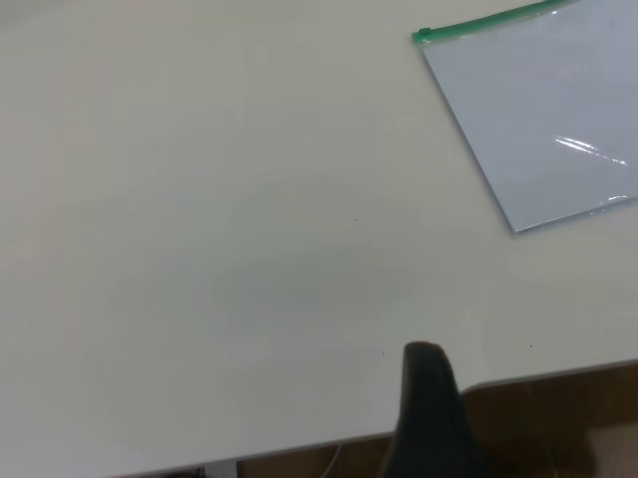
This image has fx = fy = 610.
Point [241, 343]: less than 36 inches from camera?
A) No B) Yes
B

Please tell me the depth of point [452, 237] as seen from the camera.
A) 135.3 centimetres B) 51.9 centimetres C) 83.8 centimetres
B

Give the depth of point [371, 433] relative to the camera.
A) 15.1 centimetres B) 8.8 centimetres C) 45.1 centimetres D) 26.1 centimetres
C

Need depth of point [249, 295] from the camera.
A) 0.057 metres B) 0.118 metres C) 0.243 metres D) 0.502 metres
D

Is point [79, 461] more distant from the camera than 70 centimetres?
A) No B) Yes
A

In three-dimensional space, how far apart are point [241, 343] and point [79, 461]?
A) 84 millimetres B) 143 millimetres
B

